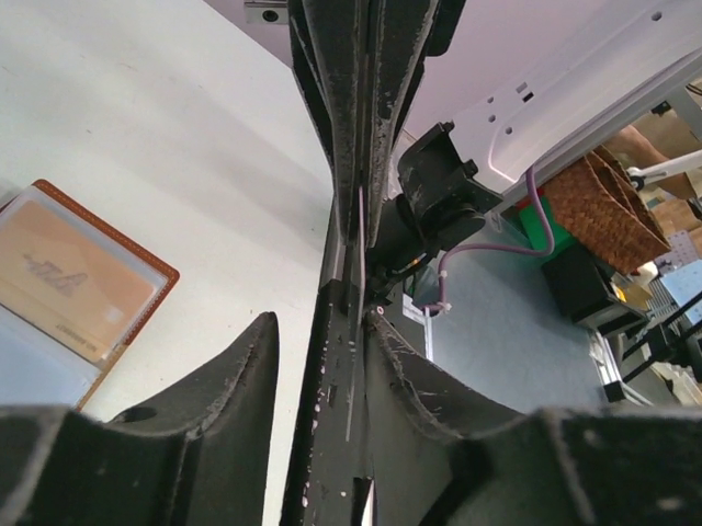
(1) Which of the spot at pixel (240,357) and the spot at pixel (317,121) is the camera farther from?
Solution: The spot at pixel (317,121)
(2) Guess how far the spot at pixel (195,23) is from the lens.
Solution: Roughly 20.6in
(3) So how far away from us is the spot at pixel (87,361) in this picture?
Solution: Roughly 10.0in
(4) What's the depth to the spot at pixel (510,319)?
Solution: Roughly 25.0in
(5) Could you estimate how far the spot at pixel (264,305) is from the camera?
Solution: Roughly 14.6in
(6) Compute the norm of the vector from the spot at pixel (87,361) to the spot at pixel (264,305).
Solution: Roughly 5.6in
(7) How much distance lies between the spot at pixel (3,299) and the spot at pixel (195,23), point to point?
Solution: Roughly 16.1in
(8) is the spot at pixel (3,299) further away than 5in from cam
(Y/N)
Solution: Y
